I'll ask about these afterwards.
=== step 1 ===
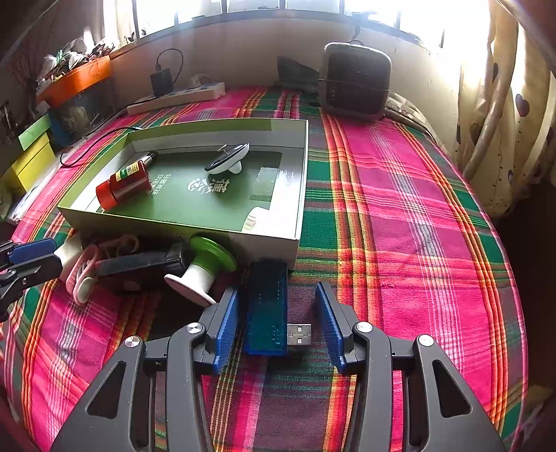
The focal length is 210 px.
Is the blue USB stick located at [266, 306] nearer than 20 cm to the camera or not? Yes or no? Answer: Yes
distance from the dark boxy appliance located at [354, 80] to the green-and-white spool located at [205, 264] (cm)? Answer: Around 33.3 cm
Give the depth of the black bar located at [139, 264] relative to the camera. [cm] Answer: Around 10.7 cm
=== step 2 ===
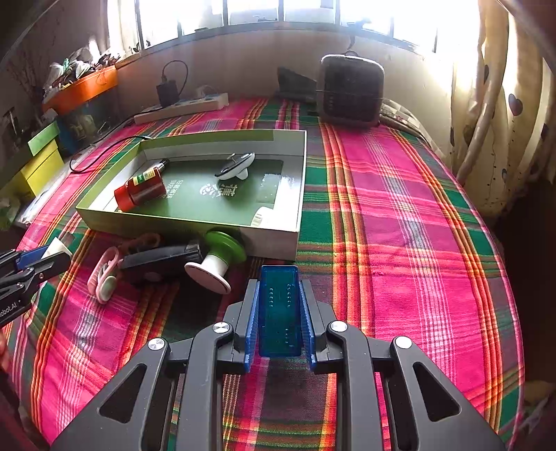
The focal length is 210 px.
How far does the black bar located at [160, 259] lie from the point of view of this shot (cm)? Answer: Around 13.0 cm
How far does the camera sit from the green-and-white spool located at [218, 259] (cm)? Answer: Around 13.4 cm
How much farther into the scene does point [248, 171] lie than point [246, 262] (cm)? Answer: Around 7.0 cm
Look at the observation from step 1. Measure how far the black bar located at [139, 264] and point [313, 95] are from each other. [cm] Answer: Around 44.9 cm
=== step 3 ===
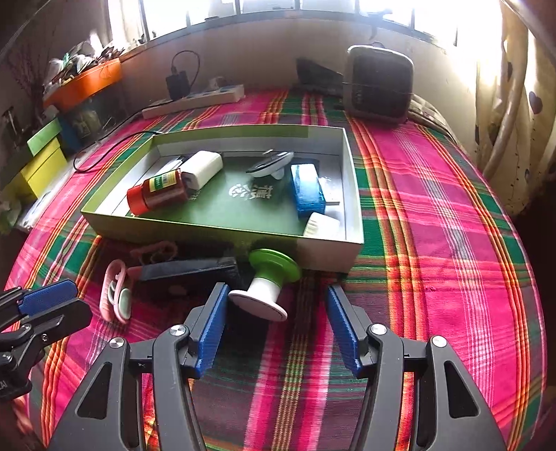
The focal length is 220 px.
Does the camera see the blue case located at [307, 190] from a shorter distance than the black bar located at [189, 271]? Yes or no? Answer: No
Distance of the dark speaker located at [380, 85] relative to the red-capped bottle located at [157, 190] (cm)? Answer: Around 34.0 cm
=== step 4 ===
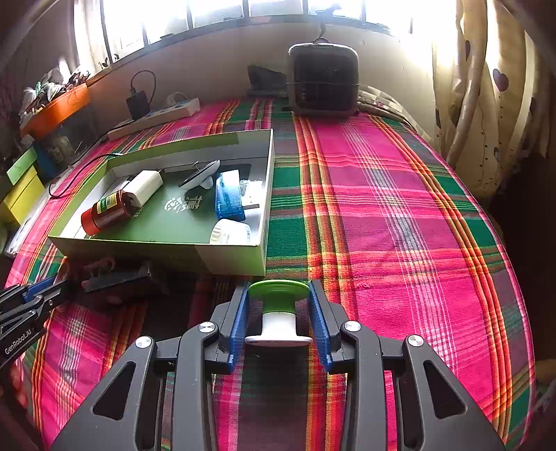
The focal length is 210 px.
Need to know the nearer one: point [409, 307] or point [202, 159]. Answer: Point [409, 307]
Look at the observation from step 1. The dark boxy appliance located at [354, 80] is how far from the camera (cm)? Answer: Around 25.4 cm
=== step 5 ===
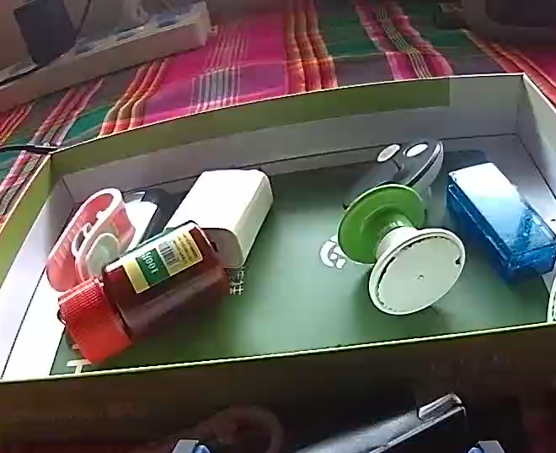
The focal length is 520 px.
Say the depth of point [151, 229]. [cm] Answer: Around 22.9 cm
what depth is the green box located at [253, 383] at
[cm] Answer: Around 13.1 cm
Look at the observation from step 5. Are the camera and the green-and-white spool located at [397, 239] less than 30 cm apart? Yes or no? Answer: Yes
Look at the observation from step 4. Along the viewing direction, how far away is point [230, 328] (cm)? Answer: Around 7.5 cm
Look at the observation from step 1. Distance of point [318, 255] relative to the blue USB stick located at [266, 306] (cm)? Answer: Around 5.3 cm
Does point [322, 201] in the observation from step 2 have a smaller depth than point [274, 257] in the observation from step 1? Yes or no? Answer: No
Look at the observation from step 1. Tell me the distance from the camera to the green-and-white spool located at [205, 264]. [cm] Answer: Around 11.3 cm
